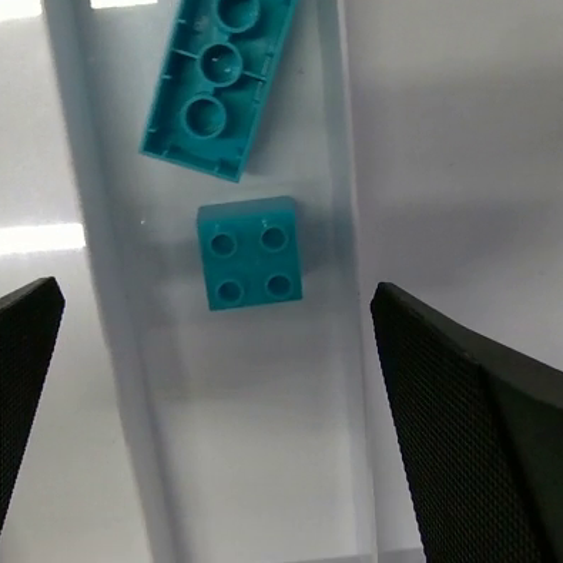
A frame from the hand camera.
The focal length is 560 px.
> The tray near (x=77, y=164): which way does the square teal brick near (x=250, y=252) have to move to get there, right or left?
left
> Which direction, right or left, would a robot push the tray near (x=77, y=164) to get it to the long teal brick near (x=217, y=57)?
right
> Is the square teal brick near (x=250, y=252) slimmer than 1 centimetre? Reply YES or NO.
NO
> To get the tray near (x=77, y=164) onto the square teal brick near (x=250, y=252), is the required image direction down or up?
down
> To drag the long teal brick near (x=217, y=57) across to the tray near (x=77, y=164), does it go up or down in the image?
down
